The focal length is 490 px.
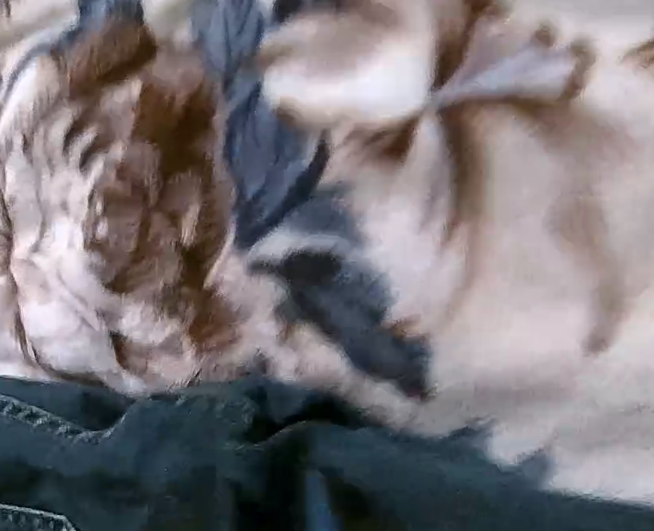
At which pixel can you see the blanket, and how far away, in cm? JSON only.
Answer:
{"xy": [627, 213], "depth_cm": 10.1}

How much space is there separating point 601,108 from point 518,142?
2.4 cm

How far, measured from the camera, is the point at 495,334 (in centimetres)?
11.7

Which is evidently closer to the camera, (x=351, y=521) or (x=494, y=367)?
(x=351, y=521)

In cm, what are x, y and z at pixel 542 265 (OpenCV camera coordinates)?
(5.2, -0.2, 11.1)

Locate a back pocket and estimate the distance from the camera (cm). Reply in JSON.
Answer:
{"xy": [5, 524], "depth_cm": 12.1}

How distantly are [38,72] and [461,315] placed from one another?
0.145 meters

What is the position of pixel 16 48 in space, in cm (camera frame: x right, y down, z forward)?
(-9.9, -7.9, 13.2)

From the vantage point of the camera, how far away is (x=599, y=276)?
0.346 feet

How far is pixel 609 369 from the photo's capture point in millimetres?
106

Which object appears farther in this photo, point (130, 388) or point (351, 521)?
point (130, 388)

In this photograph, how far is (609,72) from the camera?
0.099m

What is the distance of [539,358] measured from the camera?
113mm

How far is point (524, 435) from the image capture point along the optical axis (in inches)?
4.53

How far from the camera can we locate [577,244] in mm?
107

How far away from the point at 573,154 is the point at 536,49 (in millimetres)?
27

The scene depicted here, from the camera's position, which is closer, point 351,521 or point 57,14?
point 351,521

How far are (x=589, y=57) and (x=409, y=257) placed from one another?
0.230ft

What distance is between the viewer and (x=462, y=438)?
0.122m
